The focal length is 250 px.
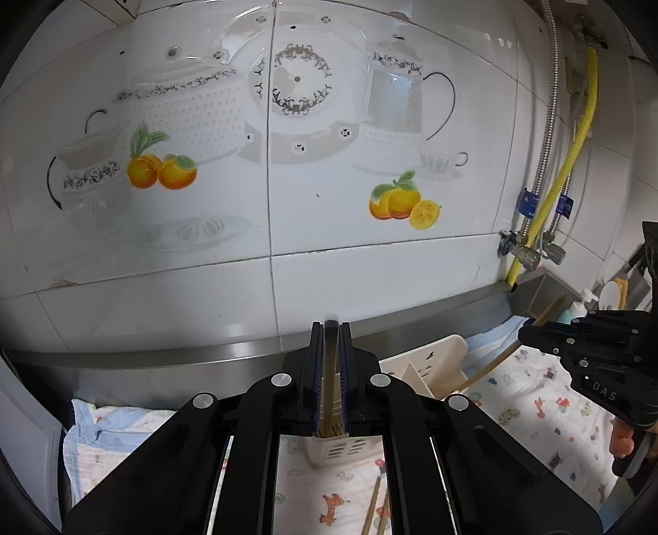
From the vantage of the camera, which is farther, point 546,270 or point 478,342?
point 546,270

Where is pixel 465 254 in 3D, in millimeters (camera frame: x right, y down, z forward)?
(202, -18, 344)

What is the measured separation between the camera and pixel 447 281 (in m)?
0.359

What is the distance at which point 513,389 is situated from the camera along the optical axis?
32.7 cm

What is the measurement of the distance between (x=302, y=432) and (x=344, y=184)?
8.17 inches

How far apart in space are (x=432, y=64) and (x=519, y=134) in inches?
7.70

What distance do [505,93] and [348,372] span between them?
380mm

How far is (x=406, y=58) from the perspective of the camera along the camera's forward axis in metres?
0.175

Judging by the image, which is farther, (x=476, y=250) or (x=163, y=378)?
(x=476, y=250)

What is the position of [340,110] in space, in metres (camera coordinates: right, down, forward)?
(0.008, -0.135, 0.189)

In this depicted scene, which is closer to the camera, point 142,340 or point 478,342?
point 142,340

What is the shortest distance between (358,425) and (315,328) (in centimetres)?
5.4

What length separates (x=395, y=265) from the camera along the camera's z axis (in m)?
0.303

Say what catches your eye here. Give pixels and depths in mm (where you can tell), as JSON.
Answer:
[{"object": "cream utensil caddy", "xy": [428, 366], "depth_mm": 282}, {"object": "patterned cloth", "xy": [547, 408]}]

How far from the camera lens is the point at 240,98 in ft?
0.520

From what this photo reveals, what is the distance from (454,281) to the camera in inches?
14.49

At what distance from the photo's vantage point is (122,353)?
8.96 inches

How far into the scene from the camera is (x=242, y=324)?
273mm
